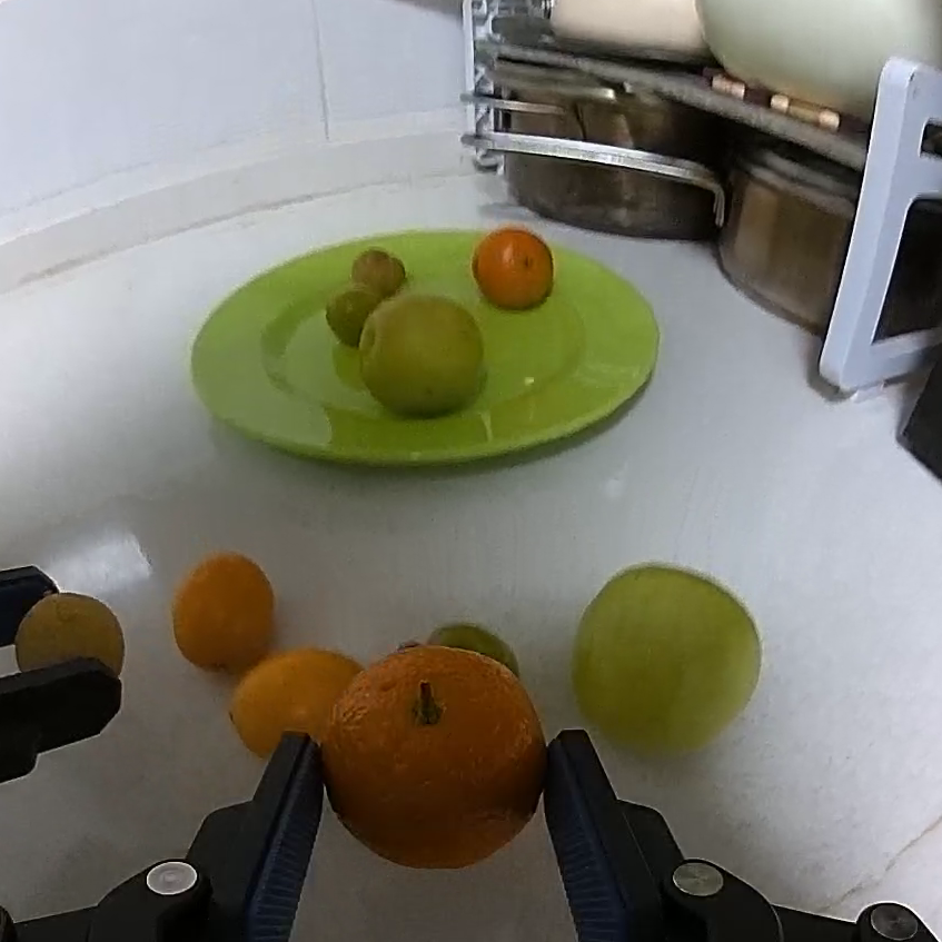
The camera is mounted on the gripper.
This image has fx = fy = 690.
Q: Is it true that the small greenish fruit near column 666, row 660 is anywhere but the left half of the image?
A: Yes
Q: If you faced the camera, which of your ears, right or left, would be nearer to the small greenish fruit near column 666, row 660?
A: Left
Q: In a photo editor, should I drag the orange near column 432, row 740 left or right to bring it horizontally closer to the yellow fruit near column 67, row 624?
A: Left
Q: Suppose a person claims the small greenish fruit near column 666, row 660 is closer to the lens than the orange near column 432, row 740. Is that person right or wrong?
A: Wrong
